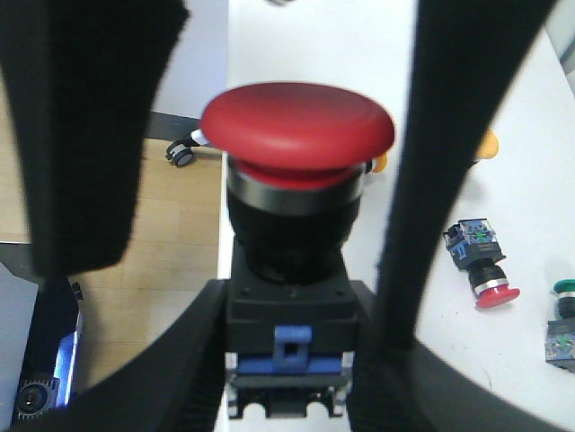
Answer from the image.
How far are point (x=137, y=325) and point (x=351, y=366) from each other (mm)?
It comes to 1059 mm.
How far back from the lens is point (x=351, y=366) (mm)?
Close to 75 mm.
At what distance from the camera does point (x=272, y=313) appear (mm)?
Point (x=272, y=313) sits about 98 mm away.
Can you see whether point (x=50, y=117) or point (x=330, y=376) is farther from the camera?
My answer is point (x=330, y=376).
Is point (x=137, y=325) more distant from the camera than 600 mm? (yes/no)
yes
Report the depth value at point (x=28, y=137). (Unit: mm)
Close to 75 mm.
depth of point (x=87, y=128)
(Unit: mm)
Looks like 76 mm.
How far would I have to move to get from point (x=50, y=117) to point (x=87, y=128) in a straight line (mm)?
6 mm or so.
